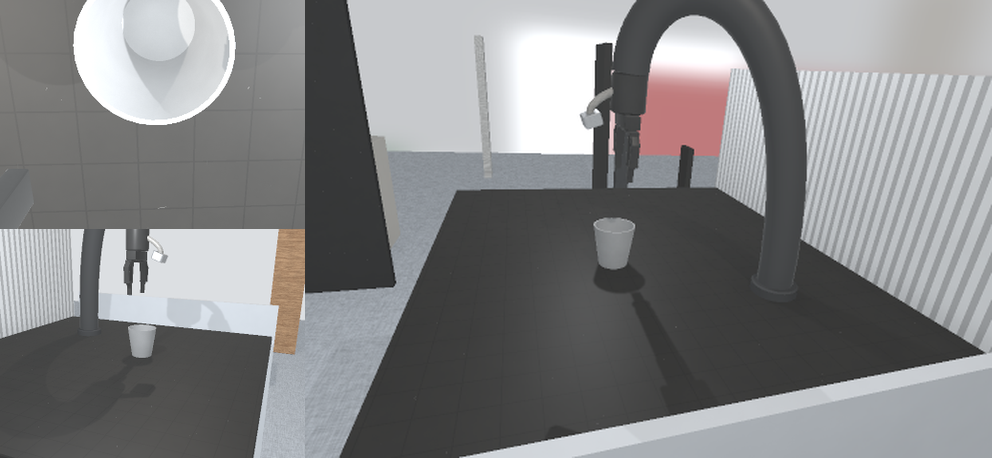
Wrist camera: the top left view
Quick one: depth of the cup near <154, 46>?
0.282 metres

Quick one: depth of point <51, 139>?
0.320 metres

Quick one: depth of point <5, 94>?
0.306 metres

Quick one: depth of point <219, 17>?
0.199 metres

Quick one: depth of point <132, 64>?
0.267 metres

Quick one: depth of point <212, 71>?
0.221 metres

